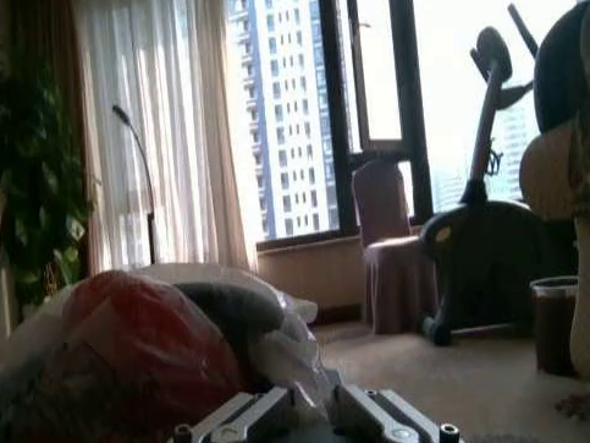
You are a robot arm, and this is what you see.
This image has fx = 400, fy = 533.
- estimated 3D distance, the spot at x=582, y=432 to the spot at x=170, y=217: 264 centimeters.
- the spot at x=225, y=129 behind the spot at x=538, y=157 (depth): 179 centimeters.
- farther from viewpoint the spot at x=170, y=217 vs the spot at x=429, y=308: The spot at x=170, y=217.
- camera range gap the spot at x=170, y=92 over the spot at x=582, y=432: 201 centimeters.
- the spot at x=371, y=371 z distance from camera: 176 centimeters.
